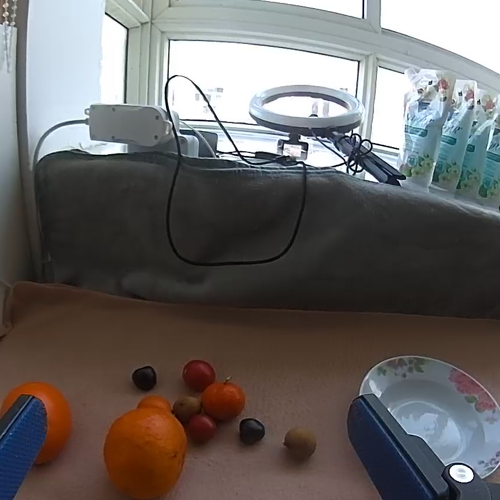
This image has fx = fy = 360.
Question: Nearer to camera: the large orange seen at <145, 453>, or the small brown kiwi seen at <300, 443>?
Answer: It's the large orange.

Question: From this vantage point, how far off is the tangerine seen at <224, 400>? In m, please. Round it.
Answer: The tangerine seen at <224, 400> sits about 0.32 m away.

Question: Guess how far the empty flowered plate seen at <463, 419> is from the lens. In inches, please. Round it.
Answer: 12 in, roughly.

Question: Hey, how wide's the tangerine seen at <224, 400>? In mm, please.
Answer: Around 43 mm, I'd say.

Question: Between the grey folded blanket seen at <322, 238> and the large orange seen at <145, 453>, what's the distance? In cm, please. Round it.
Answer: They're about 32 cm apart.

